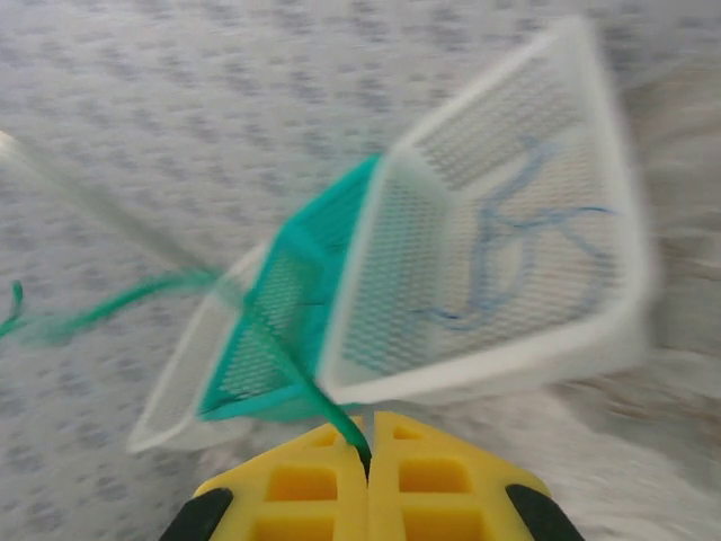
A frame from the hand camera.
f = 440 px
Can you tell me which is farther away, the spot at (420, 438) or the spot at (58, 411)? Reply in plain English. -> Of the spot at (420, 438) and the spot at (58, 411), the one farther from the camera is the spot at (58, 411).
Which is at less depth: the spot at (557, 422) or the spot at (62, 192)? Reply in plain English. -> From the camera's viewpoint, the closer of the spot at (557, 422) and the spot at (62, 192) is the spot at (557, 422).
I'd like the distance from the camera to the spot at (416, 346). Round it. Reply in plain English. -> The spot at (416, 346) is at a depth of 0.43 m.
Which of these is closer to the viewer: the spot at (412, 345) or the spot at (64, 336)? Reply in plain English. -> Comparing the spot at (412, 345) and the spot at (64, 336), the smaller distance from the camera belongs to the spot at (412, 345).
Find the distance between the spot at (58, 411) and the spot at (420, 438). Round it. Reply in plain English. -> distance from the spot at (58, 411) to the spot at (420, 438) is roughly 0.79 m
